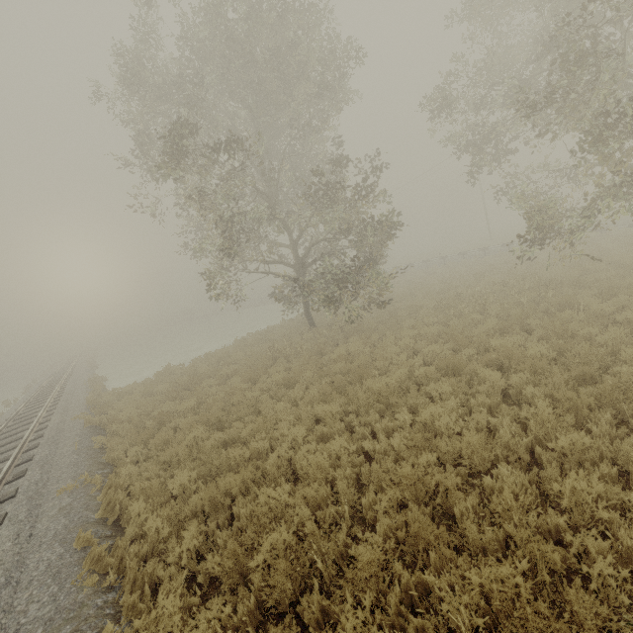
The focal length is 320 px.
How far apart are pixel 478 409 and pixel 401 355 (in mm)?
3591

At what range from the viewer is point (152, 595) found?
15.0 feet

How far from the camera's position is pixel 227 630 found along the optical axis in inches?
143

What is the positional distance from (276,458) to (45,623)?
377 centimetres

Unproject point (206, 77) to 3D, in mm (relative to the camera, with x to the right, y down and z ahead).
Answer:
(-4502, -9752, 12922)

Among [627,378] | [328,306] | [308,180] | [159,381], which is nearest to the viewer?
[627,378]

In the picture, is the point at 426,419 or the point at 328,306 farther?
the point at 328,306

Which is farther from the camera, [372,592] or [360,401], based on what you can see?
[360,401]

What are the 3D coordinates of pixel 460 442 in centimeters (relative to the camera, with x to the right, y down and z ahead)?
(261, 228, 573)

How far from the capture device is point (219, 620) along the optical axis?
404 cm

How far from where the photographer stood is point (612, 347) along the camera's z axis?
7039 mm

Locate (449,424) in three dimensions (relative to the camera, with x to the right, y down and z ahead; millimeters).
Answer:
(2499, 2034, 5945)

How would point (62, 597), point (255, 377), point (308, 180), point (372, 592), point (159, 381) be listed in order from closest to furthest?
point (372, 592) < point (62, 597) < point (255, 377) < point (159, 381) < point (308, 180)

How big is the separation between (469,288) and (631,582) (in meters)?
15.2

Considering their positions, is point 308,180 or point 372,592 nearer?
point 372,592

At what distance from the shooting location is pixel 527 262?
61.4ft

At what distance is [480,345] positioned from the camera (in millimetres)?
9289

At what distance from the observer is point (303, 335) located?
16.8m

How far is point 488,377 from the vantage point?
6.96 meters

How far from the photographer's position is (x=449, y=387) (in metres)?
7.06

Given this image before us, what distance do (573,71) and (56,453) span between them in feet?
64.6

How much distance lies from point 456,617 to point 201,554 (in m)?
3.98
